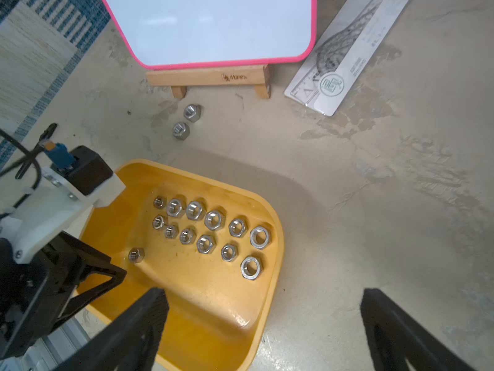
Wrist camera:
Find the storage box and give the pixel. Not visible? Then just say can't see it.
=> <214, 298>
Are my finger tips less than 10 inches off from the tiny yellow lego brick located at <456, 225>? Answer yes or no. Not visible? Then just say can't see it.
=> can't see it
